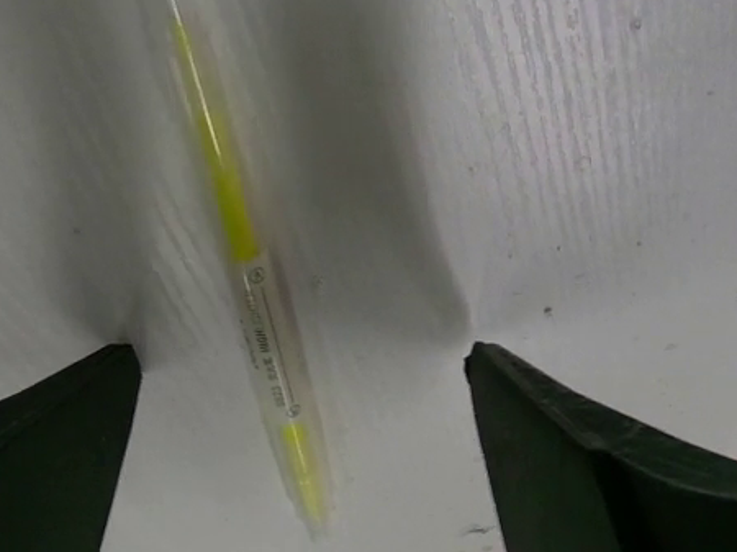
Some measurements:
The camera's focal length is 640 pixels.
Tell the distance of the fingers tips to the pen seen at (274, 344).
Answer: About 0.007 metres.
